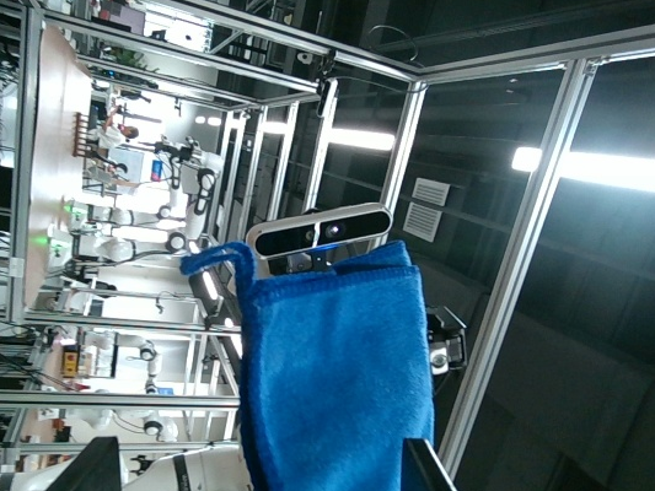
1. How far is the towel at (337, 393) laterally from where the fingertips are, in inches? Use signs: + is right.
+1.2
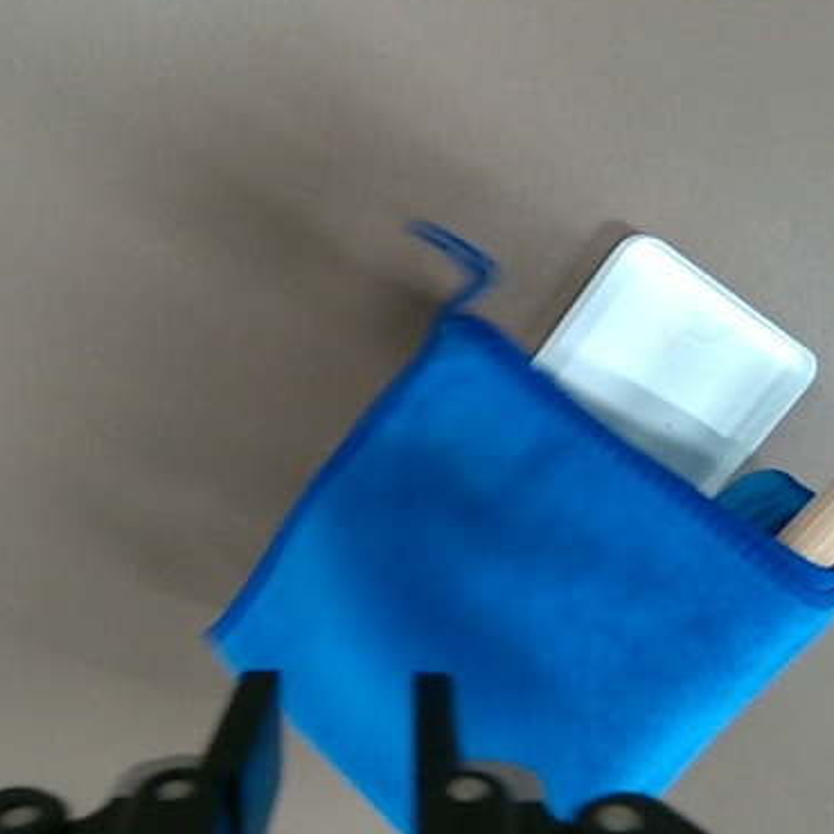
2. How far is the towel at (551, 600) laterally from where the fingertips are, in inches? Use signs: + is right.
+2.2
